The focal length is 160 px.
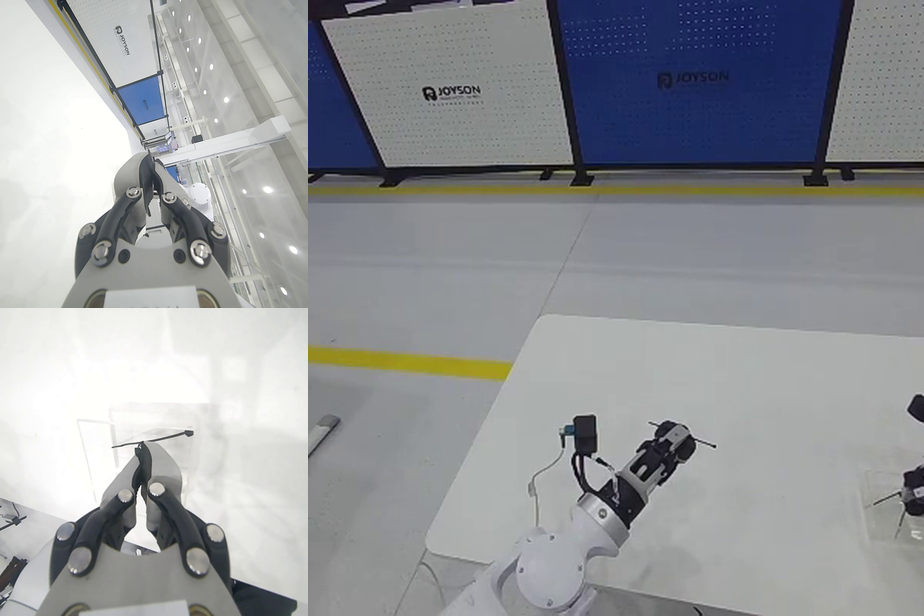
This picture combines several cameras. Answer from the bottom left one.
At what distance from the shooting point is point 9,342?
142mm

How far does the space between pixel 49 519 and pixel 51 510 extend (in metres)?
2.098

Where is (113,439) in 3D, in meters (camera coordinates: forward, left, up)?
(0.166, 0.044, 0.025)

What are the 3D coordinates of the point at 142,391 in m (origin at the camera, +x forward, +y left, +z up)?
(0.132, 0.009, 0.063)

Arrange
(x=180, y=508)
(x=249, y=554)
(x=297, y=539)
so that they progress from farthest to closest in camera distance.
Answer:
(x=249, y=554) > (x=297, y=539) > (x=180, y=508)

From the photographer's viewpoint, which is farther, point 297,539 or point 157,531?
point 297,539

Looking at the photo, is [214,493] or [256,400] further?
[214,493]

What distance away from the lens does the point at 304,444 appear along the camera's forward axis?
0.121m

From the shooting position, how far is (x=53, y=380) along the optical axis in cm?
15.0

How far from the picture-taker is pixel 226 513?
17.2 centimetres

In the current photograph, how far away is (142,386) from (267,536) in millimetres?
196

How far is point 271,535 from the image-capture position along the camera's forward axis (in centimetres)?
17.0

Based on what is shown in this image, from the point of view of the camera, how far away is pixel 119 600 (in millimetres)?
50

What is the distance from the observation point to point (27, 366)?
150 millimetres

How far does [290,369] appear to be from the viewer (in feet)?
0.332

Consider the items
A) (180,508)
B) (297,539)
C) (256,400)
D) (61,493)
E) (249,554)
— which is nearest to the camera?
(180,508)

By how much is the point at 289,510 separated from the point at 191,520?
133 millimetres

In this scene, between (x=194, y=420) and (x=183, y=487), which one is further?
(x=183, y=487)

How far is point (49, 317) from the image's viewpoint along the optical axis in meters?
0.121

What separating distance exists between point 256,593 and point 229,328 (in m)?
0.908

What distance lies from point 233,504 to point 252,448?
64 millimetres

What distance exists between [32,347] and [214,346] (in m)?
0.169

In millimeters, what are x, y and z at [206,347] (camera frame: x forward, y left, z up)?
(106, -37, 80)
